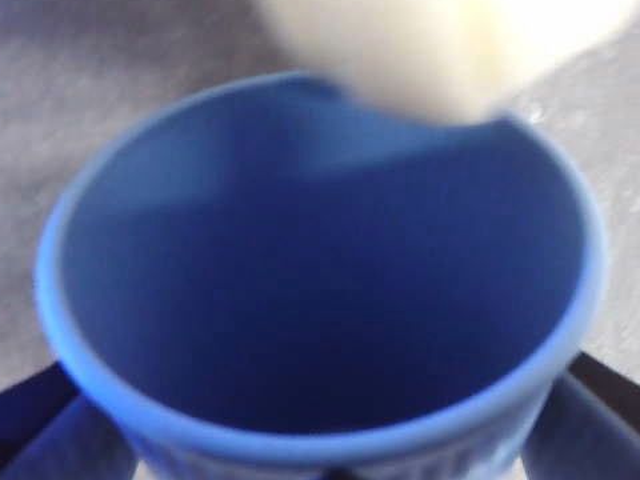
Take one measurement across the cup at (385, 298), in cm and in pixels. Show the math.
Real size ≈ 7.0 cm
Edge pixels: (35, 298), (598, 298)
Size in pixels = 598 - 35 = 563 px
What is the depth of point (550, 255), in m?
0.09
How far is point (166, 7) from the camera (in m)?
0.15
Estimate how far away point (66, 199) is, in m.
0.09
